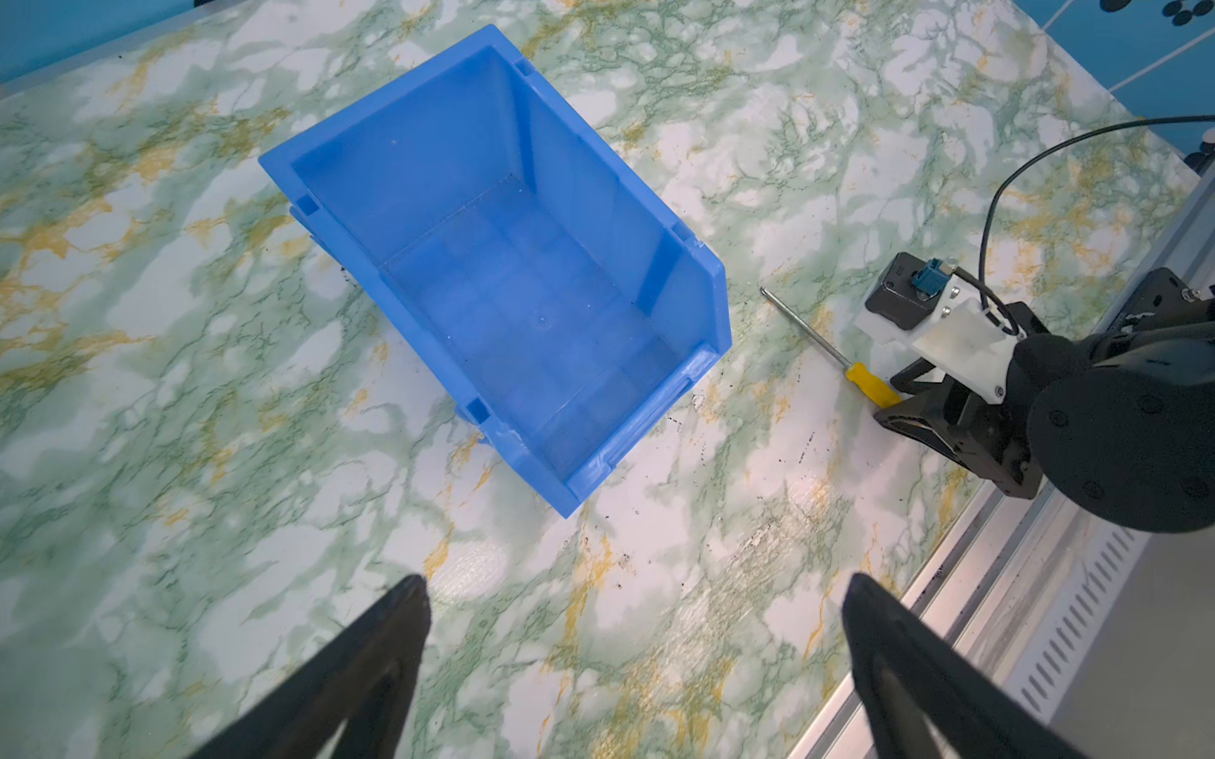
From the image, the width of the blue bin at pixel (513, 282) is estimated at 5.9 inches.
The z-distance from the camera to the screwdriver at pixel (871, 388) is 13.7 inches.
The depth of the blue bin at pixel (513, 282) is 13.3 inches.
